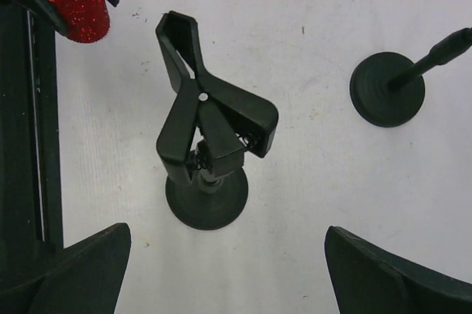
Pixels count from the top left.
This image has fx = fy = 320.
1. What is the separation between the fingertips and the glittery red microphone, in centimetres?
19.0 centimeters.
